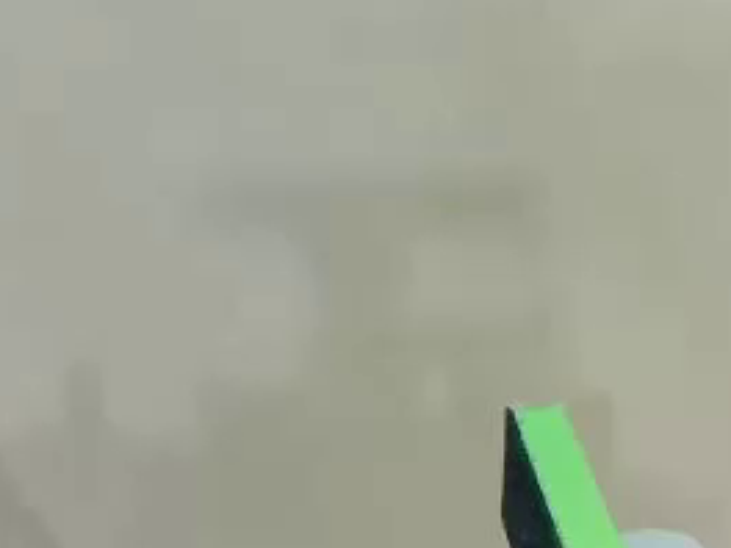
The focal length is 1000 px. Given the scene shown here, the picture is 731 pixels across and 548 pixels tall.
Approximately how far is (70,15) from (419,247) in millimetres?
110

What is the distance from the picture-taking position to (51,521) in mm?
248

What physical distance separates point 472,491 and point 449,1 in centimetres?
12.4

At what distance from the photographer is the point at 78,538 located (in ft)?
0.815

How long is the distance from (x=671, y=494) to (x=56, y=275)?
0.554 feet

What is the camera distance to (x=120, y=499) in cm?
24.9

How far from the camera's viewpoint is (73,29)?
0.822ft

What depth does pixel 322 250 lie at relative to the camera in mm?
250

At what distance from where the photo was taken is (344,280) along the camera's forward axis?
250mm

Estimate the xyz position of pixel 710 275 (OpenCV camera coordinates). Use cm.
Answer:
(9.0, 0.2, 25.1)

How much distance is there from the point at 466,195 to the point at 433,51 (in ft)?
0.123

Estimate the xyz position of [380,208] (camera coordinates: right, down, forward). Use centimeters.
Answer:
(0.4, -1.6, 25.0)

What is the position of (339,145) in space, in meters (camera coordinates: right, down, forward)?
(-0.006, -0.032, 0.251)

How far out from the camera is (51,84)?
0.821 feet

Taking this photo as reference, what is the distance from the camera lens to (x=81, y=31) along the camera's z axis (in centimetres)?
25.0

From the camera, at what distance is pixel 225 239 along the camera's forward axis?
0.250 meters

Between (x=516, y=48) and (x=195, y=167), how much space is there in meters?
0.088

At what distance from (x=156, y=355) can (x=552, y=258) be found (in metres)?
0.102
